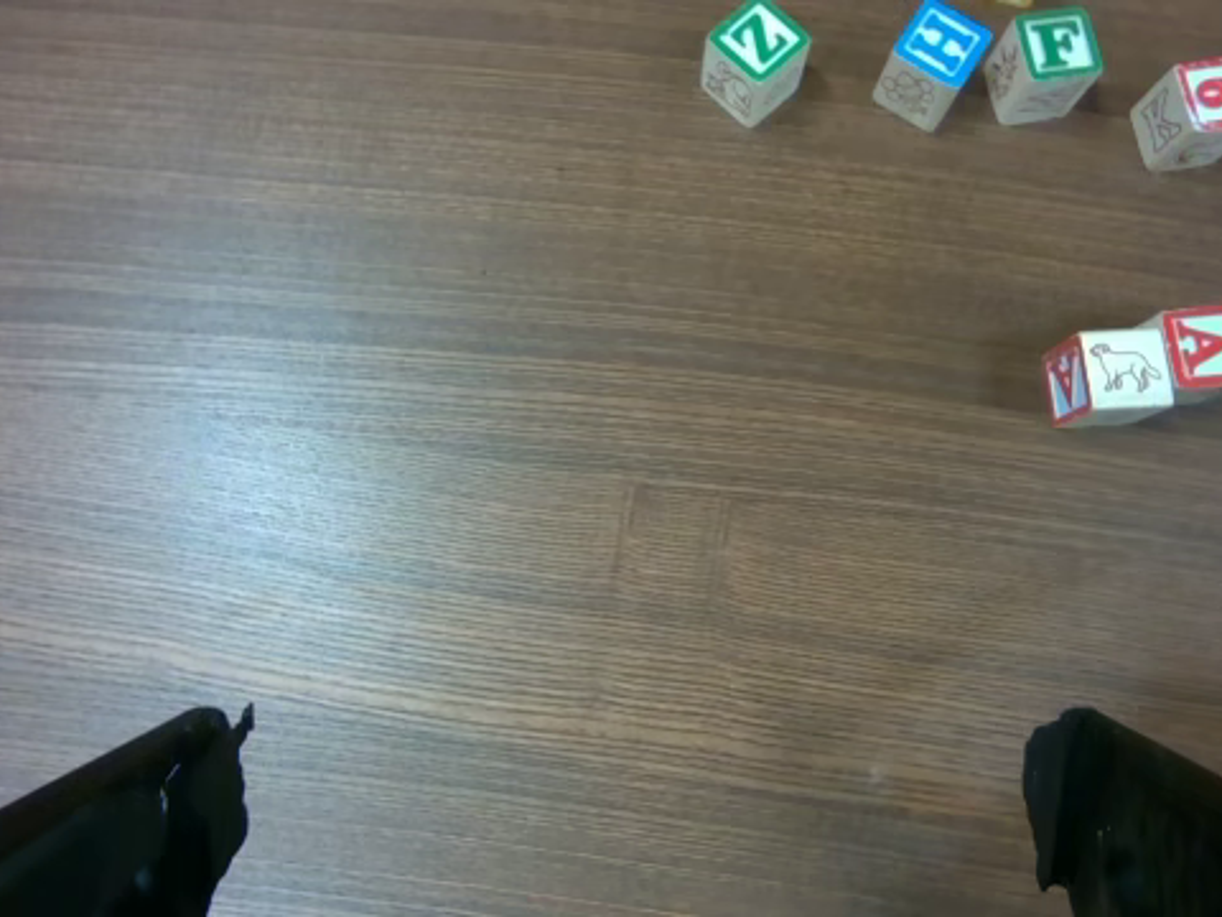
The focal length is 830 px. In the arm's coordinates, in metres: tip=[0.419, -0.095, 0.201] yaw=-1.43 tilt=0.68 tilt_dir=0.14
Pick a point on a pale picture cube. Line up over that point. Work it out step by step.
Pale picture cube: at (945, 39)
Spot straight below the gripper: (645, 680)
Offset right in the picture ≈ 0.114 m
Offset up in the picture ≈ 0.244 m
Picture right, in the arm's axes = (cos(yaw), sin(yaw)) = (cos(-1.43), sin(-1.43)) = (0.140, -0.990)
Picture up, in the arm's axes = (-sin(yaw), cos(yaw)) = (0.990, 0.140)
Move = offset right * picture right + offset up * picture up = 0.114 * (0.140, -0.990) + 0.244 * (0.990, 0.140) = (0.258, -0.079) m
Target = tip + move = (0.419, -0.095) + (0.258, -0.079) = (0.677, -0.174) m
Distance to move = sqrt(0.258^2 + (-0.079)^2) = 0.270 m
Lined up before moving (within 0.02 m)? 0.270 >= 0.02, so no
